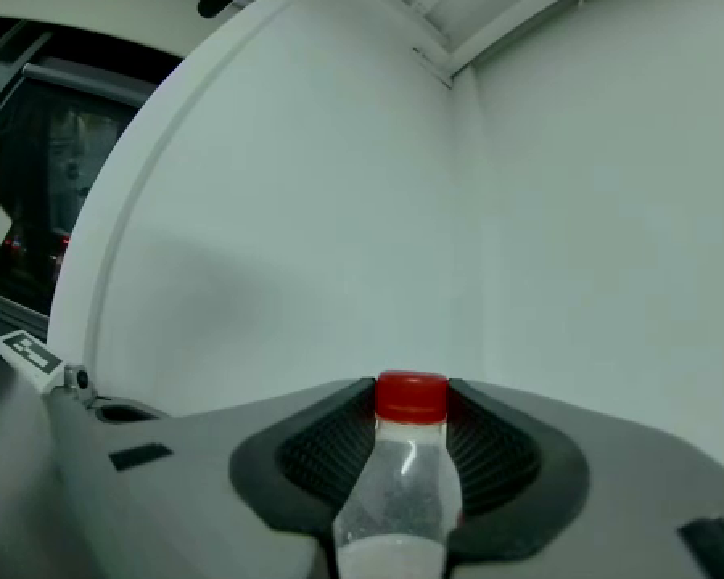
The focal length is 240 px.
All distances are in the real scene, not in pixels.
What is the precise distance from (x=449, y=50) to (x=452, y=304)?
4.590ft

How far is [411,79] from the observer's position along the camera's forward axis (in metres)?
0.885

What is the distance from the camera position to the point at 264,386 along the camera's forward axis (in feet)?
1.645

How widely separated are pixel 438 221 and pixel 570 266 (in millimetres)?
469

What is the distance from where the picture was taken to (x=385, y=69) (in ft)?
2.653

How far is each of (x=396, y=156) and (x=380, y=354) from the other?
0.651m

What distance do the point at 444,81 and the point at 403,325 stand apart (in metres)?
1.347

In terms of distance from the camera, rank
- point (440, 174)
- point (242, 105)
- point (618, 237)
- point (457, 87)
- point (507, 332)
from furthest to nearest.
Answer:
point (457, 87)
point (440, 174)
point (507, 332)
point (242, 105)
point (618, 237)

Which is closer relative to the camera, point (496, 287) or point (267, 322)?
point (267, 322)

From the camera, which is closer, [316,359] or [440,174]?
[316,359]

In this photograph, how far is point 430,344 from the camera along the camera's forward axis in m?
0.728

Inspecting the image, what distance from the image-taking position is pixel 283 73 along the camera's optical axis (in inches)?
23.24

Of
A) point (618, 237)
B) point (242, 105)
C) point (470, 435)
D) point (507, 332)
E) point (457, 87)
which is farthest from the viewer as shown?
point (457, 87)

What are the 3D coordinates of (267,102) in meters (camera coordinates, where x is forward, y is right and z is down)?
(0.563, -0.286, -0.507)

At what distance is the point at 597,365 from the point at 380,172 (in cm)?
83.4

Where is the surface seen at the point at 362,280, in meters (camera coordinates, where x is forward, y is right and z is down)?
(0.648, 0.002, -0.023)

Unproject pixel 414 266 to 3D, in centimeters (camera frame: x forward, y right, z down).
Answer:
(73.9, 16.1, -7.2)

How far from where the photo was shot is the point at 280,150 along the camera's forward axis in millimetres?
575

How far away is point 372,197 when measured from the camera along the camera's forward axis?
0.696 m

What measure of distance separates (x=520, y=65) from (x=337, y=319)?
1355 mm

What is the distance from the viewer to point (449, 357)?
76.1 centimetres

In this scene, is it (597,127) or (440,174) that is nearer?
(597,127)

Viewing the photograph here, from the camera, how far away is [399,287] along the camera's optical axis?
0.703 m
